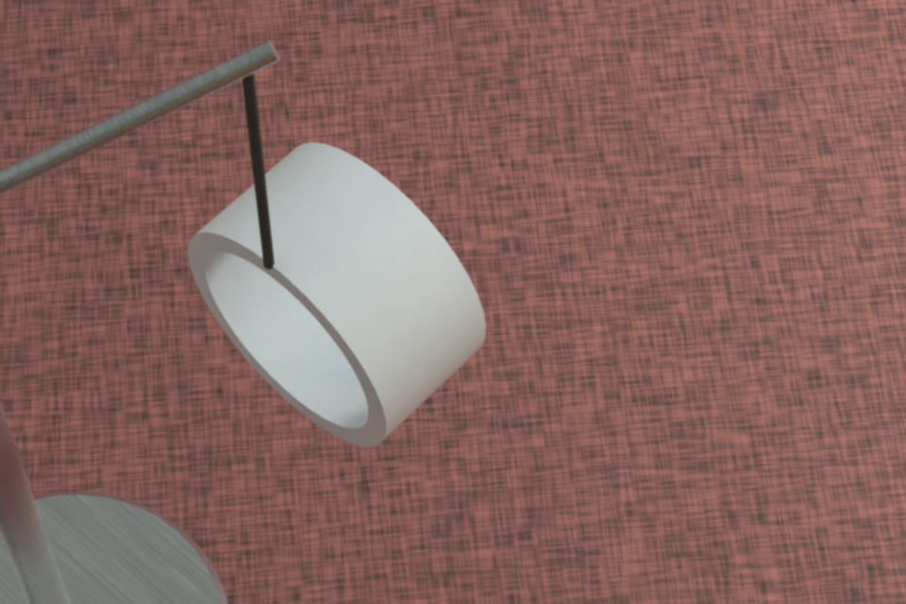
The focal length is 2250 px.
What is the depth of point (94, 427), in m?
0.97
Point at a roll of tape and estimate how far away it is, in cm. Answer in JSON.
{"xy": [347, 286], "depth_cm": 70.8}
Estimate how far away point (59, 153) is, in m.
0.62
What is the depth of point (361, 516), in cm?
94.6
